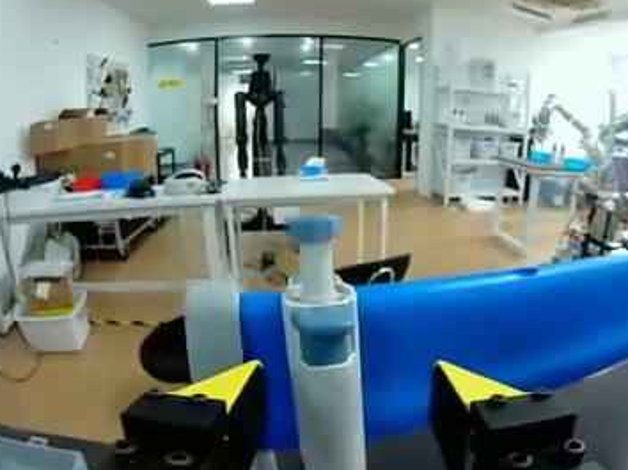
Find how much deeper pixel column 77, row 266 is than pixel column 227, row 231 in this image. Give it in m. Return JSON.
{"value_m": 0.73}
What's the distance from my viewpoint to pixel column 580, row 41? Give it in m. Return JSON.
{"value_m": 3.86}
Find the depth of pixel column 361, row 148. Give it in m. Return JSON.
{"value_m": 5.66}
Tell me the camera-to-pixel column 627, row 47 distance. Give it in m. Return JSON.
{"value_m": 3.41}
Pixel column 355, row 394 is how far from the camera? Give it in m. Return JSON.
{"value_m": 0.11}
